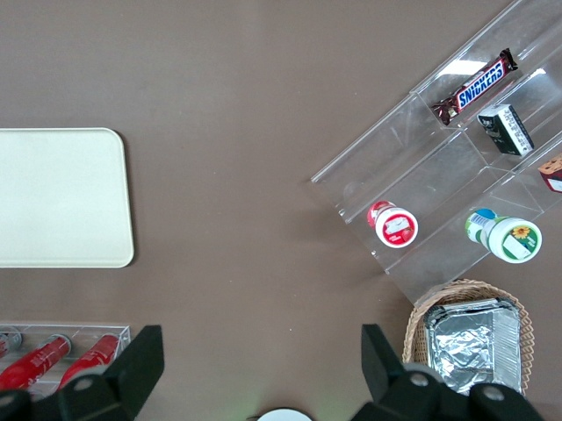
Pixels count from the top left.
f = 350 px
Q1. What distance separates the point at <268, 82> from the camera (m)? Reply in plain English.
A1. That's 0.571 meters.

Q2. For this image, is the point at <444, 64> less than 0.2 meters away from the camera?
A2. no

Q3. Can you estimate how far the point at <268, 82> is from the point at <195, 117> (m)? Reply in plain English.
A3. roughly 0.135 meters

